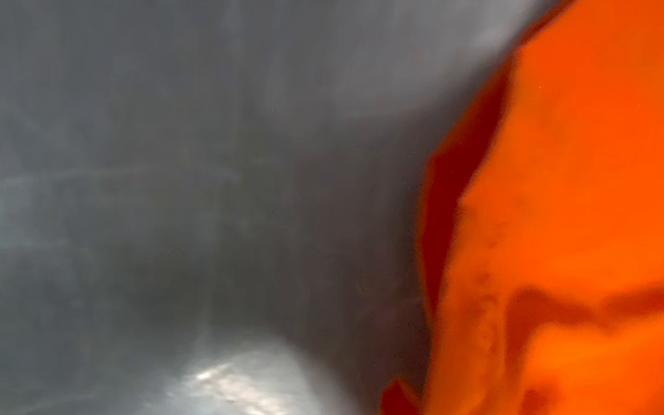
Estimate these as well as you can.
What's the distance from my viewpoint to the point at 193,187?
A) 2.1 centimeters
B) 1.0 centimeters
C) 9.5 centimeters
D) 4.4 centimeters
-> C
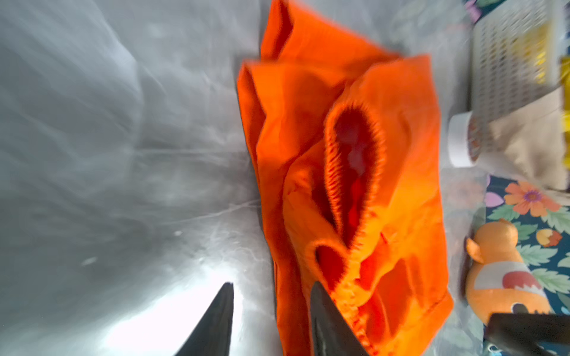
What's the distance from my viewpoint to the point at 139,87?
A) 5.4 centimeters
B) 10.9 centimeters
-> B
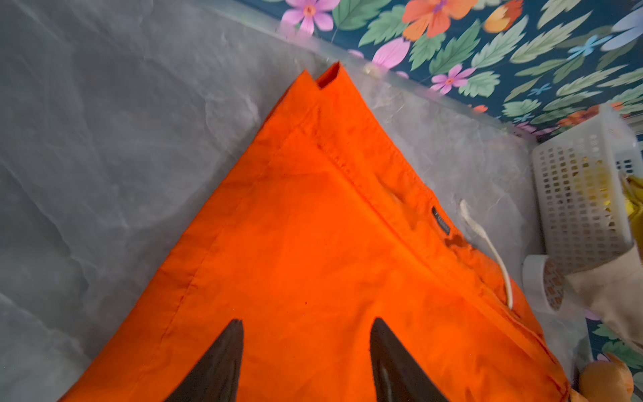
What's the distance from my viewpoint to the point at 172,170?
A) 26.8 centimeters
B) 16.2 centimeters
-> B
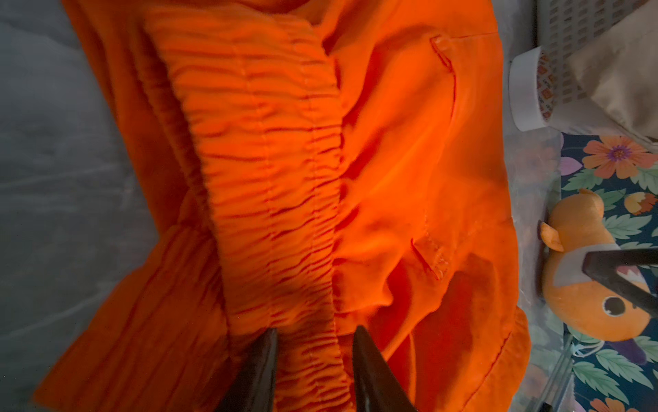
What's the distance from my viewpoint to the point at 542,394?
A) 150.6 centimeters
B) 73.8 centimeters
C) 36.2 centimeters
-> C
